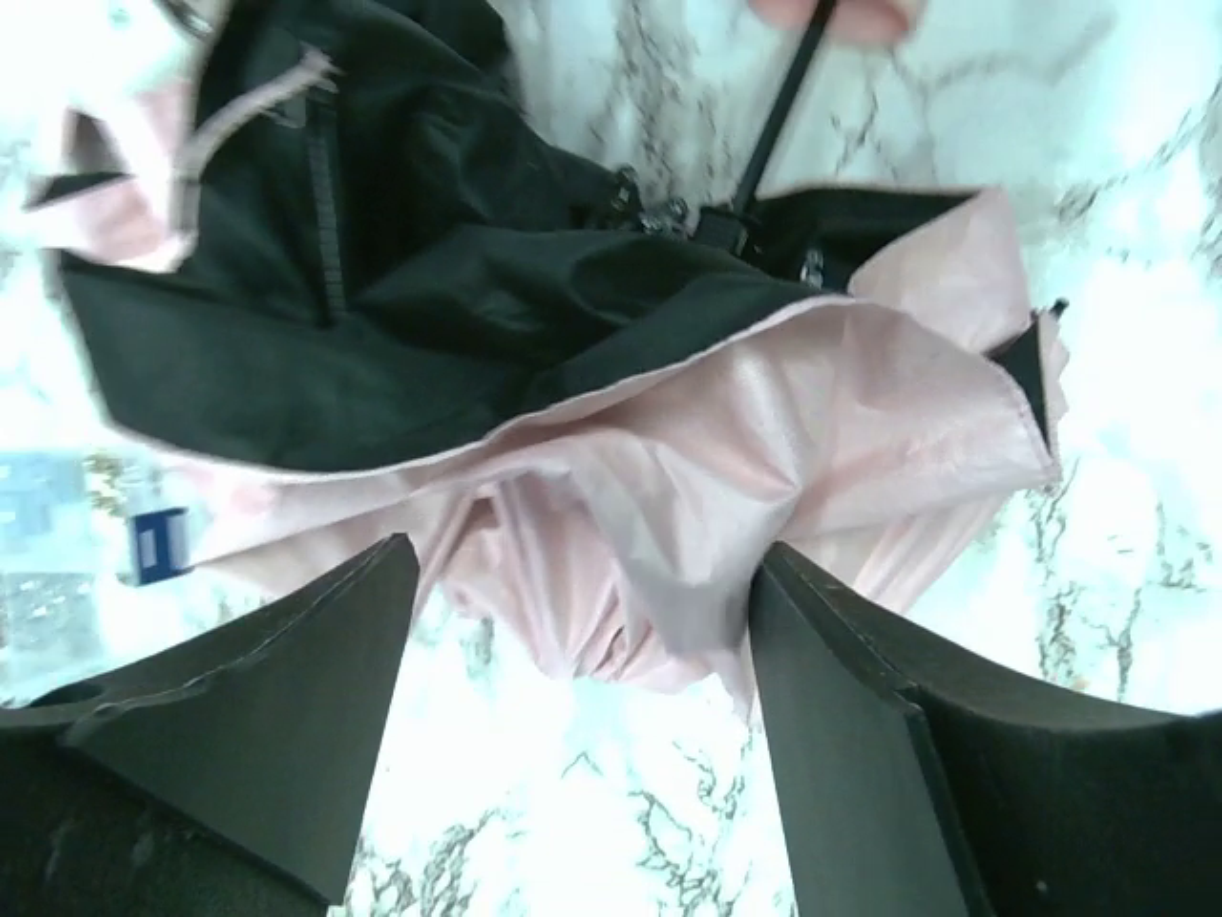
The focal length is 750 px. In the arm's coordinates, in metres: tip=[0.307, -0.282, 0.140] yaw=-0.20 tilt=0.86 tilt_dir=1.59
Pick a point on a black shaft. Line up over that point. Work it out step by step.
Black shaft: at (760, 151)
Where the gripper would land: (588, 559)
Offset right in the image ≈ 0.028 m
Offset up in the image ≈ 0.112 m
Image right, in the arm's axes = (cos(yaw), sin(yaw)) = (cos(-0.20), sin(-0.20)) = (0.980, -0.199)
Image up, in the arm's axes = (-sin(yaw), cos(yaw)) = (0.199, 0.980)
Move = offset right × image right + offset up × image up = 0.028 × (0.980, -0.199) + 0.112 × (0.199, 0.980) = (0.050, 0.104) m
New position = tip + move = (0.307, -0.282) + (0.050, 0.104) = (0.357, -0.178) m
Distance to move = √(0.050² + 0.104²) = 0.115 m
Lined up before moving (within 0.02 m)? 0.115 ≥ 0.02, so no
